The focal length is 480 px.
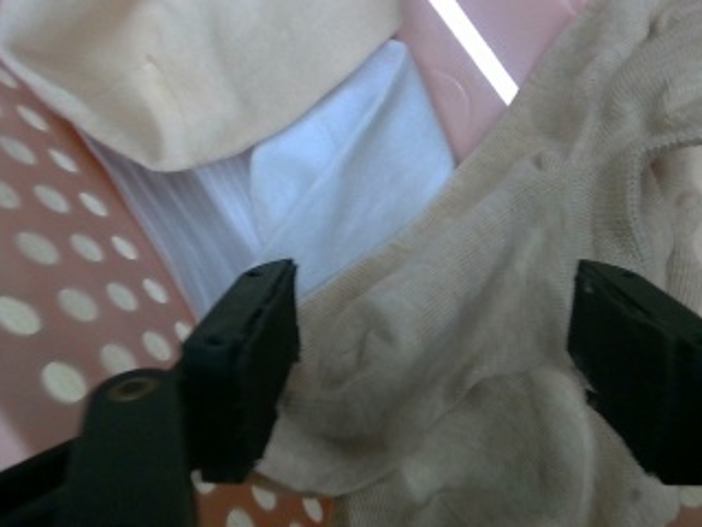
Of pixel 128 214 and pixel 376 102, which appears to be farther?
pixel 128 214

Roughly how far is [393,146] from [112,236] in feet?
0.271

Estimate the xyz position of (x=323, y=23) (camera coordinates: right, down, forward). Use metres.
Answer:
(-0.008, -0.068, 0.136)

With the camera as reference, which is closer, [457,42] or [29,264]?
[29,264]

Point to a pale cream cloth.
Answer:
(200, 66)

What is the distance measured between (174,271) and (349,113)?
72mm

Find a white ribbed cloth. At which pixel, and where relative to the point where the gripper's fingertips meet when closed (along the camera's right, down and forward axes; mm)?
(345,187), offset (-20, -27, 18)

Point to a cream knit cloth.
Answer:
[540,220]

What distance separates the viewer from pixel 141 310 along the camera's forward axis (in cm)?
12.7

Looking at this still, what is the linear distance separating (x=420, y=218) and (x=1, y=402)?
0.102m

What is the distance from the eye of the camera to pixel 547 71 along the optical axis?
14.4 centimetres

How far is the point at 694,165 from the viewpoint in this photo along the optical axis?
5.38 inches

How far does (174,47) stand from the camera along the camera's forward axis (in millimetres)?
135

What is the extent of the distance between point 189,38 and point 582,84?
0.369 ft

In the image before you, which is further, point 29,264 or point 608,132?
point 608,132

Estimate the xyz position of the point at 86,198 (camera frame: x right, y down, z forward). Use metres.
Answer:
(-0.073, -0.018, 0.138)

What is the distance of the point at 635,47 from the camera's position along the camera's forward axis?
13.7 centimetres

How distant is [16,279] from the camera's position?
0.098 m

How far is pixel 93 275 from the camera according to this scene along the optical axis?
0.119 metres

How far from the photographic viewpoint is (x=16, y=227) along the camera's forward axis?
107 mm
